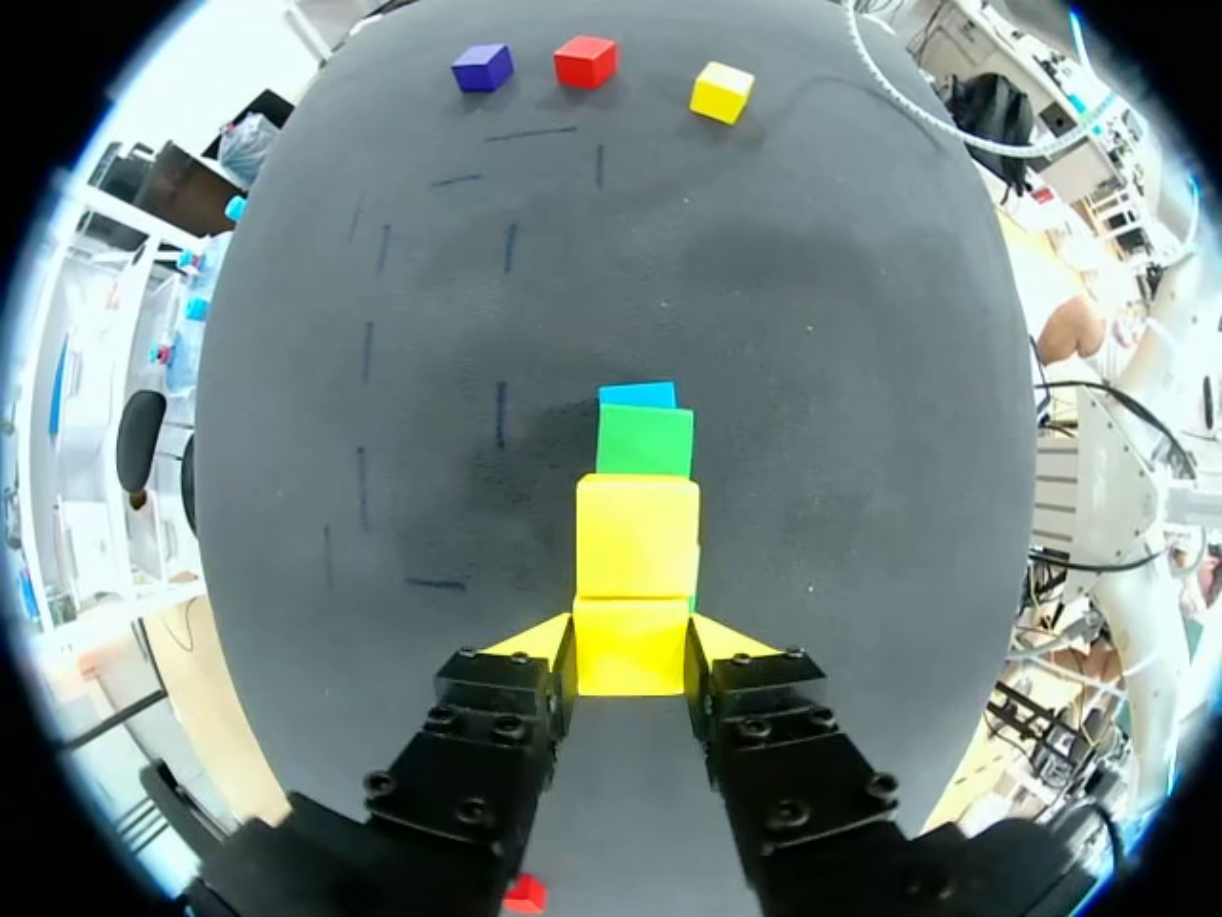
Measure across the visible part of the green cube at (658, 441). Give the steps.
True span ≈ 3.0 cm
Edges: (599, 438), (692, 443)
Apparent span = √((692 − 599)² + (443 − 438)²) = 93 px
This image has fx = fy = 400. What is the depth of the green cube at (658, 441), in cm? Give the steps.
Depth = focal length × true span / apparent span = 400 × 3.0 / 93 = 12.9 cm
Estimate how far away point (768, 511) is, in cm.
18.9
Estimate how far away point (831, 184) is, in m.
0.184
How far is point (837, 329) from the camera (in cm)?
18.7
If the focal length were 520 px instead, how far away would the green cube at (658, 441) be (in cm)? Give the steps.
Depth = focal length × true span / apparent span = 520 × 3.0 / 93 = 16.8 cm
